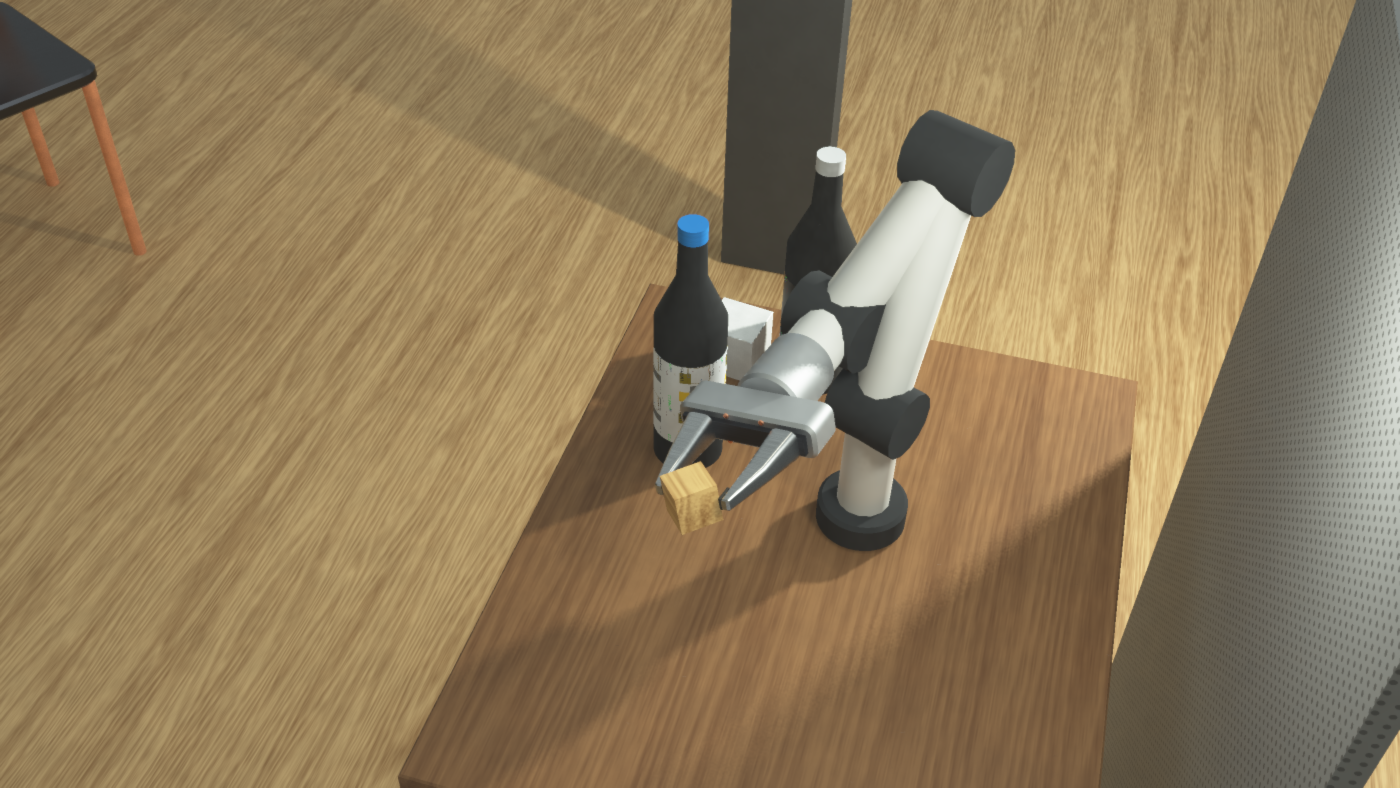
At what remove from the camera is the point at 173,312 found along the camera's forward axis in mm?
2998

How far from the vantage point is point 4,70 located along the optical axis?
282.3 centimetres

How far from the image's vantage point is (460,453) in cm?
271.1

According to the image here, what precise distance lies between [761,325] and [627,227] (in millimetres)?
1692

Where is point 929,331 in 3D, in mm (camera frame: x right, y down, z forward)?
(213, -58, 1309)

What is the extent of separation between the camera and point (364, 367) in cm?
288.4

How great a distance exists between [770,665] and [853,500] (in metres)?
0.19

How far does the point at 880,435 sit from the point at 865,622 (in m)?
0.19

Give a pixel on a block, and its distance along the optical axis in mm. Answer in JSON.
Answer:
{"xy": [691, 498], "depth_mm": 1116}

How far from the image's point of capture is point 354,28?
3.90 metres

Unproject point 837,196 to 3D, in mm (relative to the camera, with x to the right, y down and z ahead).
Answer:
(142, -204, 1459)

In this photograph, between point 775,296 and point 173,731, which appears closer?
point 173,731

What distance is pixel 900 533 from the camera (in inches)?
57.28

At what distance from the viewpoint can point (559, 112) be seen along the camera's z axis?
3611mm

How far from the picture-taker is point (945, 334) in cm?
300.2

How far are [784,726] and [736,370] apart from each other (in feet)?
1.54

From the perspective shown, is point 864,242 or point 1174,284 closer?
point 864,242

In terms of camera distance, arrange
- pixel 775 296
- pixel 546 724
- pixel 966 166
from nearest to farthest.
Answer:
pixel 966 166 → pixel 546 724 → pixel 775 296
